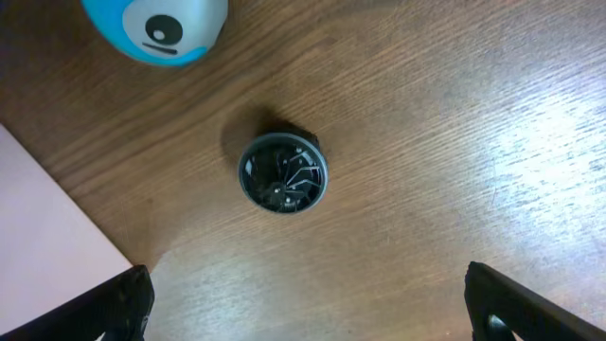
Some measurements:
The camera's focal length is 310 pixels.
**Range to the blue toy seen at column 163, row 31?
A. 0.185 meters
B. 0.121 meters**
B

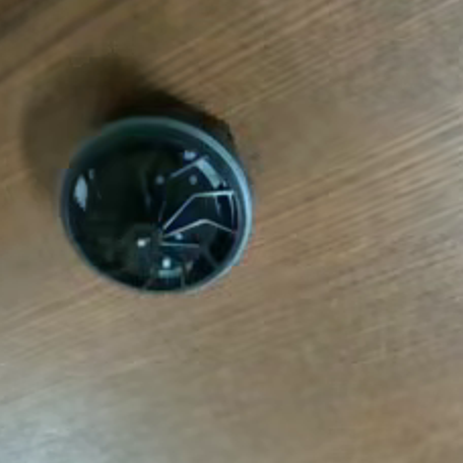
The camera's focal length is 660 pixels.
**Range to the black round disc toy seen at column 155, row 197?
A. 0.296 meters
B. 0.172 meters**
B

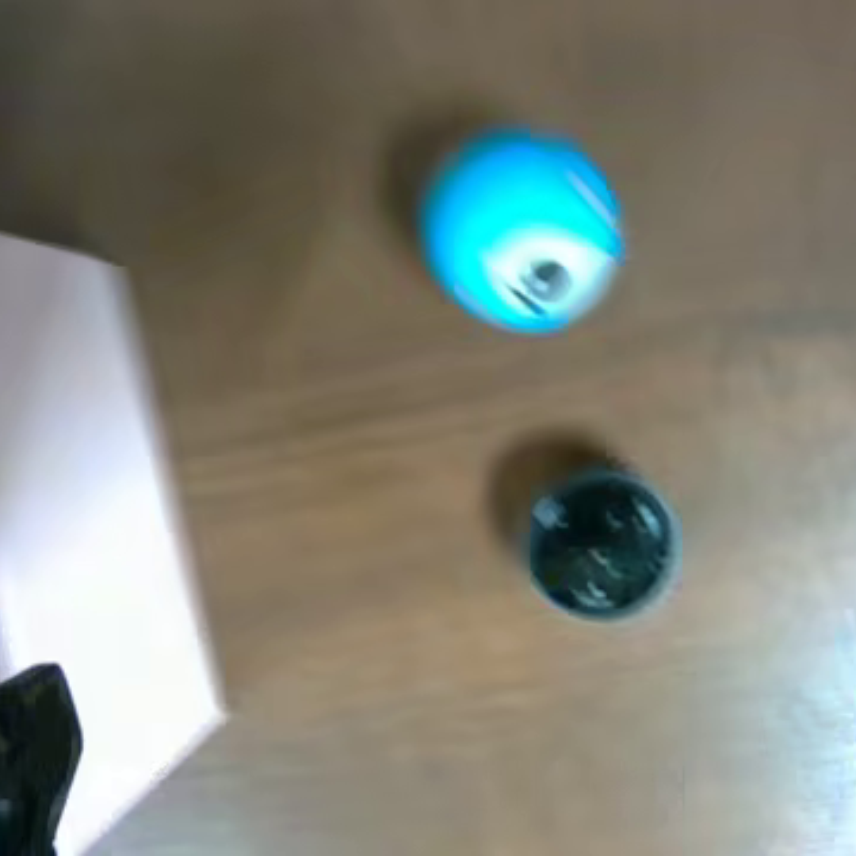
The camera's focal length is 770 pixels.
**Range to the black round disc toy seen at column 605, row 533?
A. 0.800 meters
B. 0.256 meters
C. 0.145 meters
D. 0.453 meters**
B

